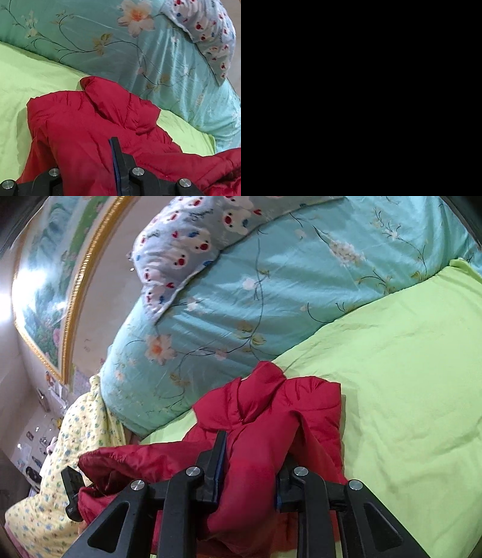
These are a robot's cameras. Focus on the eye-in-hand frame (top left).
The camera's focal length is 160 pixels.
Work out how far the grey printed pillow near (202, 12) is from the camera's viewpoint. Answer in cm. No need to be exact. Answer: 40
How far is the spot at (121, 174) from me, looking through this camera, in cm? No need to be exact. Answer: 8
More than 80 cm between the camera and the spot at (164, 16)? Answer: no
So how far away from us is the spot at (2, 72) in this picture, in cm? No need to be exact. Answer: 27
